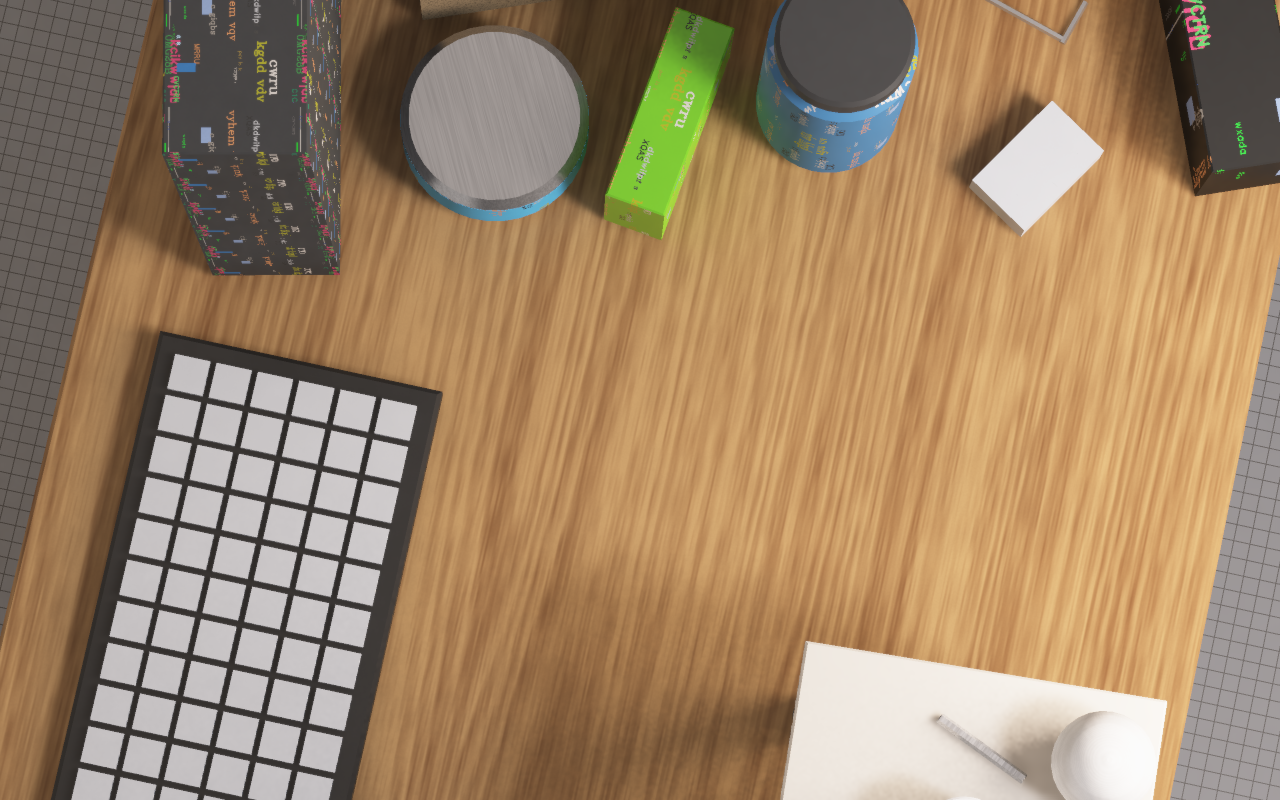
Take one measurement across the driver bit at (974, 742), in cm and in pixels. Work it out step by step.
Actual size ≈ 4.3 cm
Opposite edges: (939, 717), (1023, 778)
Size in the image = √((1023 − 939)² + (778 − 717)²) = 104 px
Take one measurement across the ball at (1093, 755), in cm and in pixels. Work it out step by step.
Actual size ≈ 4.1 cm
Opposite edges: (1052, 755), (1154, 755)
Size in the image = 1154 − 1052 = 102 px
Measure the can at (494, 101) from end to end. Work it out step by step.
Actual size ≈ 8.8 cm
Opposite edges: (494, 25), (494, 220)
Size in the image = 220 − 25 = 195 px
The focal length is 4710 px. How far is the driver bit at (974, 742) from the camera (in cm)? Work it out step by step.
Depth = focal length × actual size / size in the image = 4710 × 4.3 / 104 = 194.7 cm
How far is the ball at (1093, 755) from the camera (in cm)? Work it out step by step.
Depth = focal length × actual size / size in the image = 4710 × 4.1 / 102 = 189.3 cm
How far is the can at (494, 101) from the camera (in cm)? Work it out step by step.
Depth = focal length × actual size / size in the image = 4710 × 8.8 / 195 = 212.6 cm
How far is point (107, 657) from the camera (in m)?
2.091
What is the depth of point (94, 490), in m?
2.119
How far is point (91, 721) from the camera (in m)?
2.090
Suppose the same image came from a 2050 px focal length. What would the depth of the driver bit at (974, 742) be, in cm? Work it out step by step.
Depth = focal length × actual size / size in the image = 2050 × 4.3 / 104 = 84.8 cm
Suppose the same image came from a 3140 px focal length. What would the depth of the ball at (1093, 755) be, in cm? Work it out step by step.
Depth = focal length × actual size / size in the image = 3140 × 4.1 / 102 = 126.2 cm
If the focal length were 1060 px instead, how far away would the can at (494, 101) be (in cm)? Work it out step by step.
Depth = focal length × actual size / size in the image = 1060 × 8.8 / 195 = 47.8 cm
